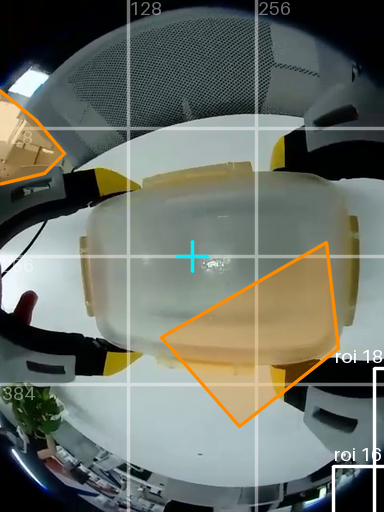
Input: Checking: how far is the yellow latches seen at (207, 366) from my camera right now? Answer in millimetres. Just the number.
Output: 81
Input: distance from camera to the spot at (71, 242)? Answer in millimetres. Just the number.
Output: 216
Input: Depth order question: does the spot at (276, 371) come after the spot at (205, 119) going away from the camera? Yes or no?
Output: No
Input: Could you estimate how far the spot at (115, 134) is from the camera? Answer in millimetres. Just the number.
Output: 192
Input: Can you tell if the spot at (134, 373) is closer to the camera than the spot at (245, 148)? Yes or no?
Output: No
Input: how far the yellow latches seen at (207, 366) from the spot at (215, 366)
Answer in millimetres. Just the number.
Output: 5
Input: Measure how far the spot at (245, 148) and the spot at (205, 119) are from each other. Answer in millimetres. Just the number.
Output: 65
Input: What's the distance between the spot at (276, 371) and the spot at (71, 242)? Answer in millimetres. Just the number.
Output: 295
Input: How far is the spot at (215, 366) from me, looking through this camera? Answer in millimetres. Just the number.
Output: 80
